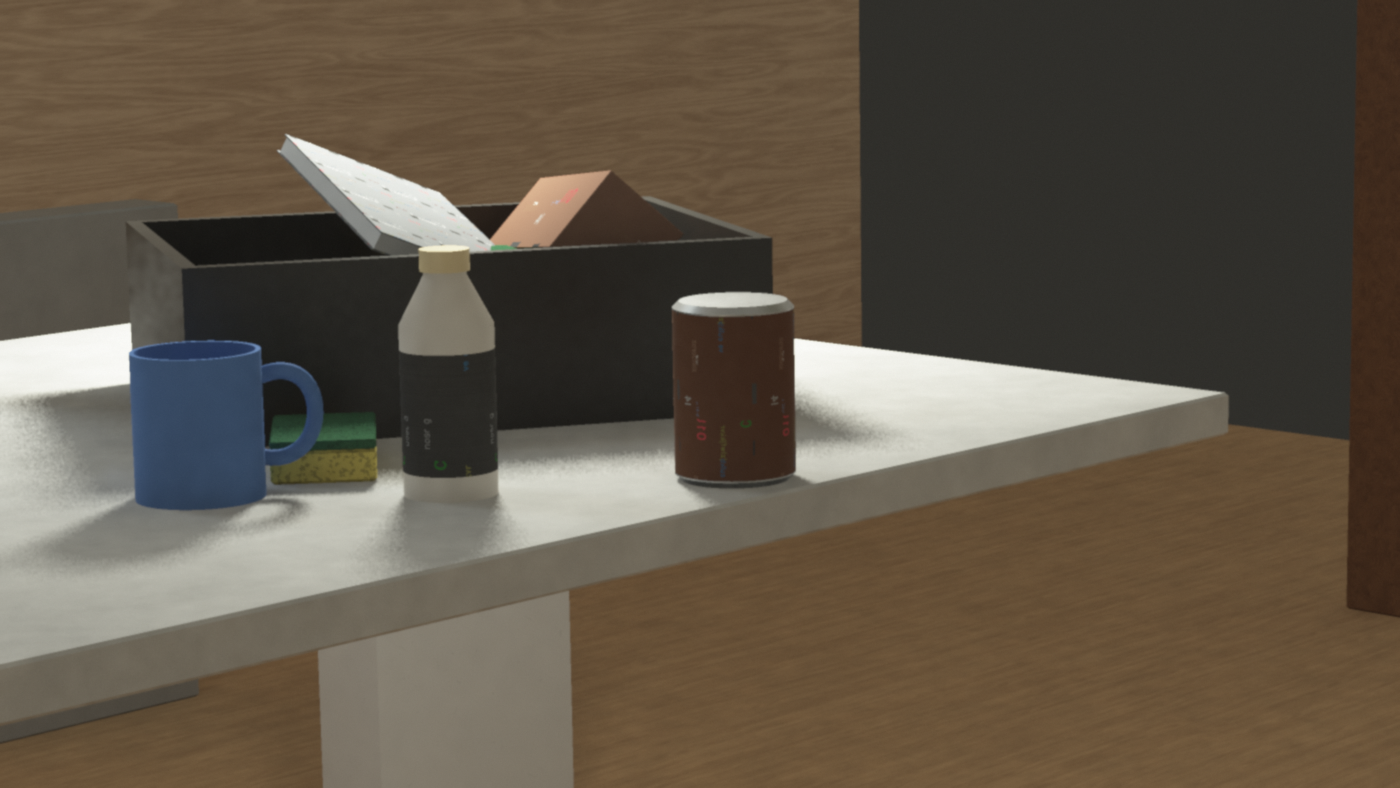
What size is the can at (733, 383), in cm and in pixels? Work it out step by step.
Physical size ≈ 11.7 cm
Endpoints: (733, 293), (735, 488)
Apparent size = √((735 - 733)² + (488 - 293)²) = 195 px
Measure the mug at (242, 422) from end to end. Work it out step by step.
Physical size ≈ 11.5 cm
Endpoints: (132, 428), (322, 419)
Apparent size = √((322 - 132)² + (428 - 419)²) = 190 px
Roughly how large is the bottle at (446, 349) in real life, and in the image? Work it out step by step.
Physical size ≈ 15.1 cm
Endpoints: (444, 246), (451, 502)
Apparent size = √((451 - 444)² + (502 - 246)²) = 256 px
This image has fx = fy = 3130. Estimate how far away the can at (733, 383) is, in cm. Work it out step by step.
Distance from the camera = focal length · physical size / apparent size = 3130 · 11.7 / 195 = 187.8 cm
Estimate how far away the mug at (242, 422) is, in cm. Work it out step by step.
Distance from the camera = focal length · physical size / apparent size = 3130 · 11.5 / 190 = 189.4 cm
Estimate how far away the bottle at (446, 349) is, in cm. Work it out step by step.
Distance from the camera = focal length · physical size / apparent size = 3130 · 15.1 / 256 = 184.6 cm
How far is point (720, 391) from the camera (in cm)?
187.0
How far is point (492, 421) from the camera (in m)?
1.865
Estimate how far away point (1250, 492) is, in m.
6.366
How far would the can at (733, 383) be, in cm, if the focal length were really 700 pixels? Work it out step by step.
Distance from the camera = focal length · physical size / apparent size = 700 · 11.7 / 195 = 42.0 cm
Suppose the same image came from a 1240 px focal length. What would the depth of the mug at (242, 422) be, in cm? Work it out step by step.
Distance from the camera = focal length · physical size / apparent size = 1240 · 11.5 / 190 = 75.1 cm
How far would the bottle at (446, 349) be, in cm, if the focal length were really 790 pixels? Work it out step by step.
Distance from the camera = focal length · physical size / apparent size = 790 · 15.1 / 256 = 46.6 cm
